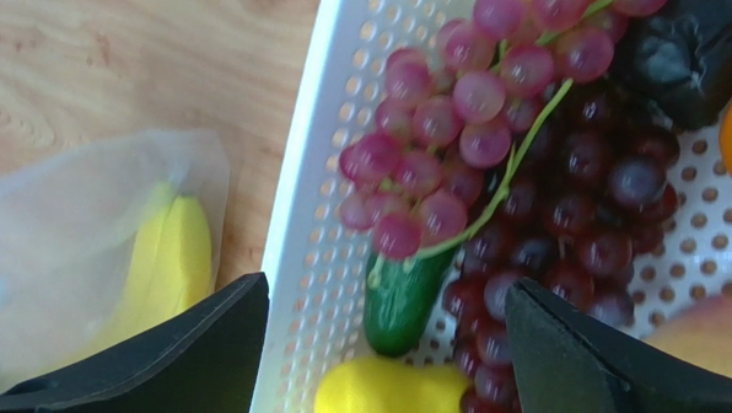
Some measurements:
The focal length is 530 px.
> What distance separates the point at <98, 406> from the camera? Report lengths in centimeters. Format: JSON
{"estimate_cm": 6.5}
> The point at <134, 7> and the point at <689, 124>: which of them is farther from the lens? Format: JSON
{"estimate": "point at <134, 7>"}
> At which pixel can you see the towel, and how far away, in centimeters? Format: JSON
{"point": null, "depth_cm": null}
